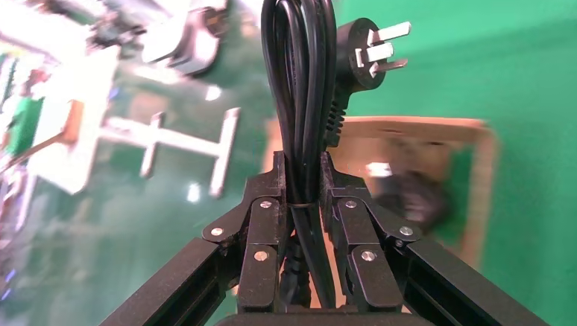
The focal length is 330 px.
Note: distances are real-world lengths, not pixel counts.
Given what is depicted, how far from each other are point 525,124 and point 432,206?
4.09 inches

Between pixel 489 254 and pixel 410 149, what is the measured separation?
0.115 meters

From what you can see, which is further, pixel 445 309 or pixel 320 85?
pixel 320 85

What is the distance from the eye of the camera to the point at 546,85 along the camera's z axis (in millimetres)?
271

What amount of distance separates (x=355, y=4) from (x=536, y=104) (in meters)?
0.247

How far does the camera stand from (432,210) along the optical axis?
0.959 feet

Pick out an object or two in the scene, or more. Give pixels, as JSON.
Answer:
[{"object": "power cord", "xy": [300, 60]}, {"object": "three-pin plug", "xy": [361, 53]}]

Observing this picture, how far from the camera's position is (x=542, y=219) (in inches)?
10.18

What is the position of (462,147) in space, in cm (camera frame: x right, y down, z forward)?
(16.1, -1.4, 30.2)

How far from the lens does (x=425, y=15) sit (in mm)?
352

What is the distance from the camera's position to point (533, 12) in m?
0.286

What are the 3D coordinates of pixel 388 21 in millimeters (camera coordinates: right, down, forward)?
(117, -167, 382)

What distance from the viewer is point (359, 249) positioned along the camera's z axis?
3.89 inches

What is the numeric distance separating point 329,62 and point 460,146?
0.222 meters

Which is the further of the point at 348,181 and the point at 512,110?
the point at 512,110

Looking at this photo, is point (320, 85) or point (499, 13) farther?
point (499, 13)

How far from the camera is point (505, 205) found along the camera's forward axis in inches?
10.88

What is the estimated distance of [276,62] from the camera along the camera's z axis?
147 millimetres
